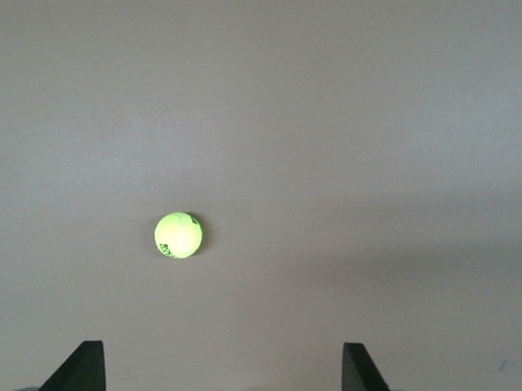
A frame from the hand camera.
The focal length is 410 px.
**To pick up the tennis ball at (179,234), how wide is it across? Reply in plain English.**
It measures about 6.7 cm.

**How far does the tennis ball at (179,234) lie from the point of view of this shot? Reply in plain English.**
That's 57.5 cm.

